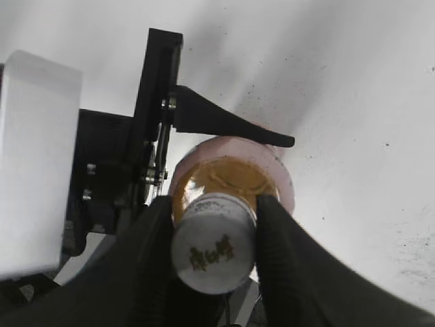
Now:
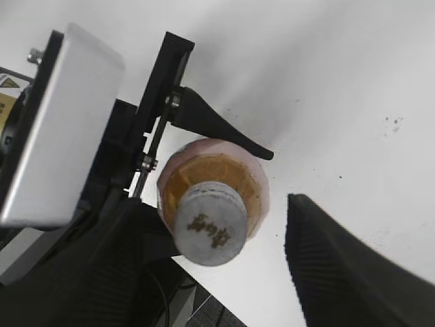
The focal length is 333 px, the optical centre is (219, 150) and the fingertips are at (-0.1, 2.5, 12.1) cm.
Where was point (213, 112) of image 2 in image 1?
[214, 108]
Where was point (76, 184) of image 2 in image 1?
[55, 227]
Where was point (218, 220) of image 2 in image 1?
[215, 242]
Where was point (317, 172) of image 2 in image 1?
[360, 143]
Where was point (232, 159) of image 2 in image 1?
[237, 161]
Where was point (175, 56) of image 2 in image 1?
[165, 52]
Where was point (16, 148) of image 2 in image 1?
out of view
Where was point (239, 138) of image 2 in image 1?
[251, 131]
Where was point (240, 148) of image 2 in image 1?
[251, 143]
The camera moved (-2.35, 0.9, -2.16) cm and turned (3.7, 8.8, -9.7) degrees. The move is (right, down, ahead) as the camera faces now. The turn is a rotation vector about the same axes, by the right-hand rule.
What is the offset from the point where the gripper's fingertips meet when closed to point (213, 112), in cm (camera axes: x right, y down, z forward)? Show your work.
Same point in image 1: (214, 108)
Lens distortion: small
With the camera's turn undone = (214, 108) rotated by (-3.7, -8.8, 9.7) degrees = (168, 125)
Shift in x = 168 - 213 = -45 px
Pixels from centre = 168 - 219 = -51 px
Depth = (focal length * move right - pixels from centre * move ahead) / shift = (333 * (-2.35) - (-51) * (-2.16)) / (-45) = (-782.55 - 110.16) / (-45) = -892.71 / (-45) = 19.8 cm
Right of the camera = (x - centre x) * depth / focal length = (213 - 219) * 19.8 / 333 = -0.4 cm
Down from the camera = (y - centre y) * depth / focal length = (112 - 150) * 19.8 / 333 = -2.3 cm
Offset = (right, down, depth) - fingertips = (-0.4, -2.3, 19.8) - (-0.1, 2.5, 12.1) = (-0.3, -4.8, 7.7) cm
Between the fingers? no
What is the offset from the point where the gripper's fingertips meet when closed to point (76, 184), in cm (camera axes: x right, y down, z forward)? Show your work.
Same point in image 1: (55, 227)
Lens distortion: small
With the camera's turn undone = (55, 227) rotated by (-3.7, -8.8, 9.7) degrees = (-32, 222)
Shift in x = -32 - 76 = -108 px
Pixels from centre = -32 - 219 = -251 px
Depth = (focal length * move right - pixels from centre * move ahead) / shift = (333 * (-2.35) - (-251) * (-2.16)) / (-108) = (-782.55 - 542.16) / (-108) = -1324.71 / (-108) = 12.3 cm
Right of the camera = (x - centre x) * depth / focal length = (76 - 219) * 12.3 / 333 = -5.3 cm
Down from the camera = (y - centre y) * depth / focal length = (184 - 150) * 12.3 / 333 = 1.3 cm
Offset = (right, down, depth) - fingertips = (-5.3, 1.3, 12.3) - (-0.1, 2.5, 12.1) = (-5.2, -1.2, 0.2) cm
Between the fingers? no
